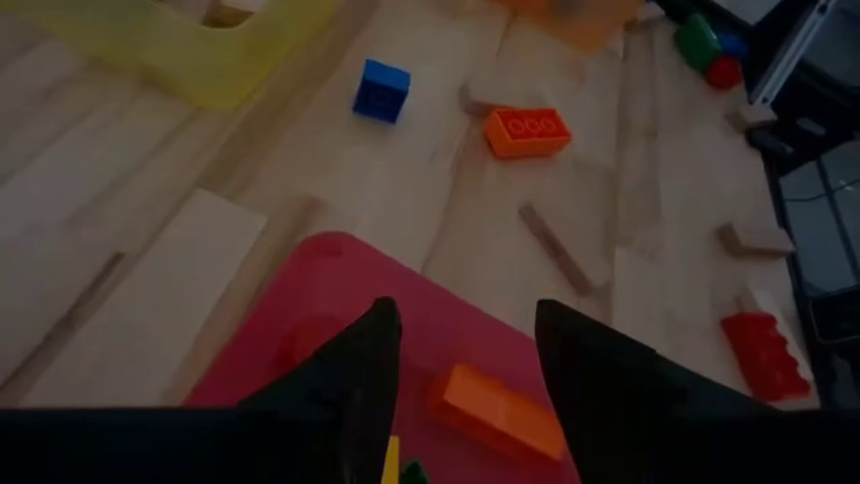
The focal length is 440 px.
1. gripper aperture needed for the orange brick at [527, 133]?
approx. 3.8 centimetres
2. For my lab report, what is the width of the small blue cube at [383, 89]?
approx. 3.1 centimetres
3. Estimate the distance between the camera and the tan wooden block at [583, 266].
approx. 30.0 centimetres
4. Need depth of the orange brick at [527, 133] from the camera.
approx. 33.5 centimetres
